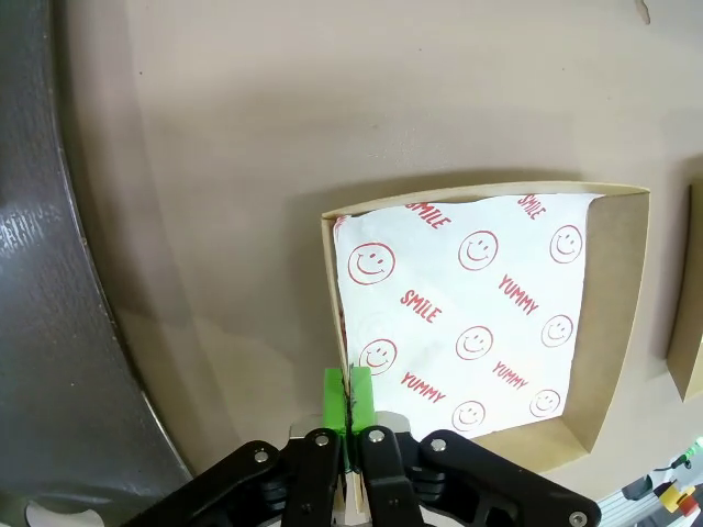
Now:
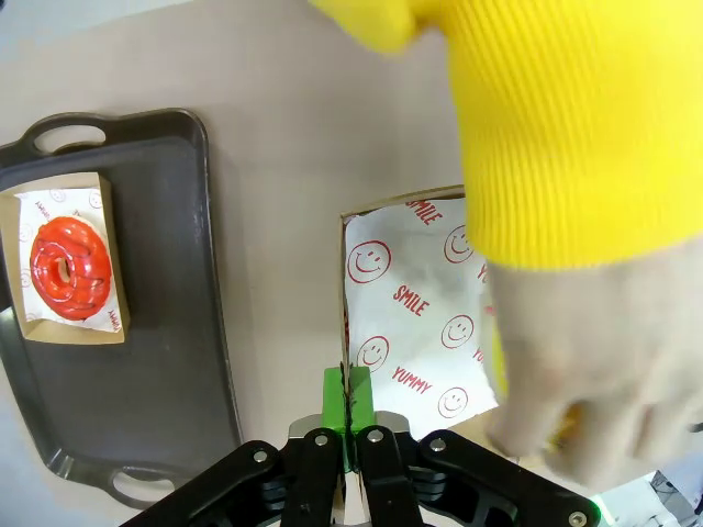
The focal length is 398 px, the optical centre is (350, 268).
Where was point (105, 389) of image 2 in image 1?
out of view
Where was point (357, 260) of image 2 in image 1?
moved
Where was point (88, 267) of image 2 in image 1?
out of view
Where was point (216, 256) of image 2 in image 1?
[75, 33]
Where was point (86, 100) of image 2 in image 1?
out of view
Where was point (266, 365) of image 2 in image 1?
[193, 254]
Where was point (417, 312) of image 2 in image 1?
moved
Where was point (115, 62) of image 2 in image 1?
out of view
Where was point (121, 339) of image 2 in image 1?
out of view
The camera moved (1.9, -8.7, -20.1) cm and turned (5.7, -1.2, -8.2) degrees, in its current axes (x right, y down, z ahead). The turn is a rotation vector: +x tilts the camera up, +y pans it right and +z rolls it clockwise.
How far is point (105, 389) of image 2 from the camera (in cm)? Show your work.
Match in image 1: out of view, so can't triangulate
Depth: about 34.6 cm
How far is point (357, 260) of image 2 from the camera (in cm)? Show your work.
Match in image 1: it moved, so can't triangulate
Depth: about 14.1 cm
